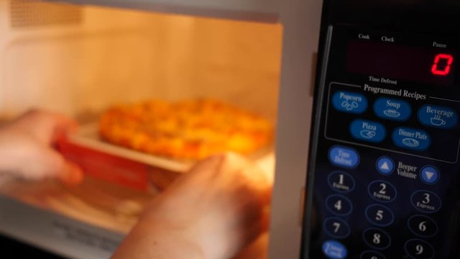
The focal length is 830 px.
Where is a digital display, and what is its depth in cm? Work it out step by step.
Position in the image: (402, 62)
Opposite edges: (347, 55), (453, 69)
Size in the image = sqrt((453 - 347)**2 + (69 - 55)**2) = 107 px
True size ~ 5.9 cm
Depth = focal length * true size / size in the image = 830 * 5.9 / 107 = 45.8 cm
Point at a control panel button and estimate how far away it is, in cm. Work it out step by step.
Position in the image: (412, 139)
Opposite edges: (392, 135), (430, 142)
Size in the image = sqrt((430 - 392)**2 + (142 - 135)**2) = 39 px
True size ~ 2.1 cm
Depth = focal length * true size / size in the image = 830 * 2.1 / 39 = 44.7 cm
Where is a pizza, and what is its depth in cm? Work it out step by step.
Position in the image: (185, 128)
Opposite edges: (99, 125), (273, 131)
Size in the image = sqrt((273 - 99)**2 + (131 - 125)**2) = 174 px
True size ~ 17.9 cm
Depth = focal length * true size / size in the image = 830 * 17.9 / 174 = 85.4 cm
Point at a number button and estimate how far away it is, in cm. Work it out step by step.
Position in the image: (379, 215)
Opposite edges: (366, 210), (393, 220)
Size in the image = sqrt((393 - 366)**2 + (220 - 210)**2) = 29 px
True size ~ 1.7 cm
Depth = focal length * true size / size in the image = 830 * 1.7 / 29 = 48.7 cm
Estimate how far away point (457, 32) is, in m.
0.438
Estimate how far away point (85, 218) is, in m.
0.706
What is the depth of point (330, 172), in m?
0.482
